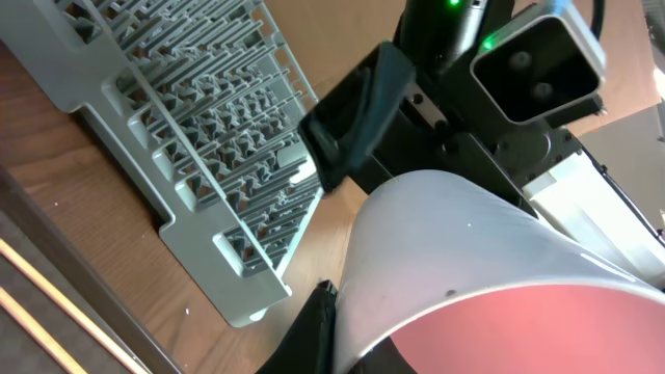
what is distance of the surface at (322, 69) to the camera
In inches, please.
32.7 inches
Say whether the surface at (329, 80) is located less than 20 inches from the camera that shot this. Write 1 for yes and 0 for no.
0
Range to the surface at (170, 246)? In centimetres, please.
39.3 centimetres
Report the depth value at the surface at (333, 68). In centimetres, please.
82.6 centimetres
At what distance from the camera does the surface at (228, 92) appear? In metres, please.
0.514 metres
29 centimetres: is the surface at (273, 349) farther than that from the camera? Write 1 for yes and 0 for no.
1
